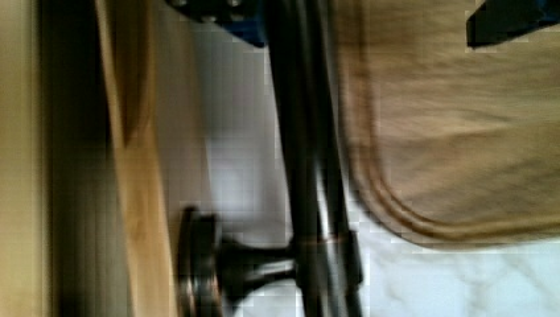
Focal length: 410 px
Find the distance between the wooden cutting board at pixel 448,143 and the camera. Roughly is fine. 0.22 meters
